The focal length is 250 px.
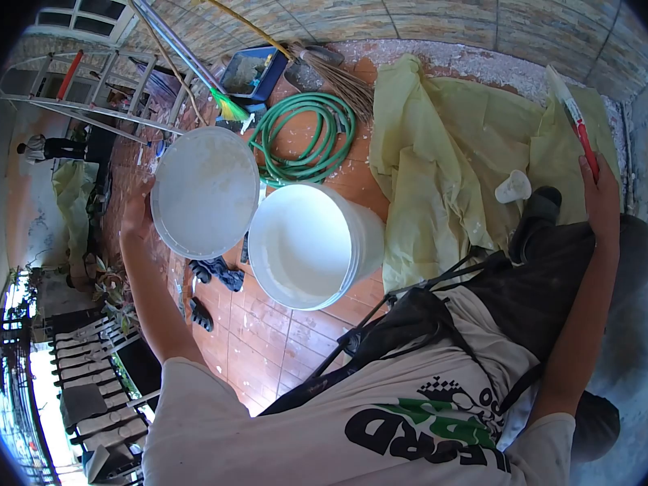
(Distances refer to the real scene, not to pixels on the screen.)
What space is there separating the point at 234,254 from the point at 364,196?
734 millimetres

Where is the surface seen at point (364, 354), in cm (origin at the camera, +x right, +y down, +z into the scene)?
(6.4, 17.7, 36.3)

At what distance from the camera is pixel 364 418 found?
170mm

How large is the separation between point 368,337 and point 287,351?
0.809 m

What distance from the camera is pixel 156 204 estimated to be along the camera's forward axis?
15.85 inches

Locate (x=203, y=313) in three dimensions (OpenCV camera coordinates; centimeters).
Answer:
(-73.9, 42.0, 134.6)

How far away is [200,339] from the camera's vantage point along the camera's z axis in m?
1.458

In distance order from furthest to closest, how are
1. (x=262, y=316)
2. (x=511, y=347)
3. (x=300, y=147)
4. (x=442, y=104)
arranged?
(x=262, y=316), (x=300, y=147), (x=442, y=104), (x=511, y=347)

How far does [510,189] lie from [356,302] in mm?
663

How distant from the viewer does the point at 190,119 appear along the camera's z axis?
4.559 feet

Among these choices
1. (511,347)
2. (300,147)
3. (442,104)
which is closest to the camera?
(511,347)

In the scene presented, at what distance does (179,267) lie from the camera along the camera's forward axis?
1384mm

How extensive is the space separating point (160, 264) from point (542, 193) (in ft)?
7.124

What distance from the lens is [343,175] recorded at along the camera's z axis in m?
0.929

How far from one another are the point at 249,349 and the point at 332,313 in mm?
563

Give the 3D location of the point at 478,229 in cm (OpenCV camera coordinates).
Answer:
(47.0, -4.5, 65.5)

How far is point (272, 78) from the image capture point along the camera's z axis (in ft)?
3.373

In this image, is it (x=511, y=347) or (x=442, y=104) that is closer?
(x=511, y=347)

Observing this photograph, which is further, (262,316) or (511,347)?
(262,316)

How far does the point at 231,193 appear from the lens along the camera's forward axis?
57.1 centimetres

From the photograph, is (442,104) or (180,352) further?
(442,104)

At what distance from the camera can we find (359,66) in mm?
873

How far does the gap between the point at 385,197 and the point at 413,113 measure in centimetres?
31.5
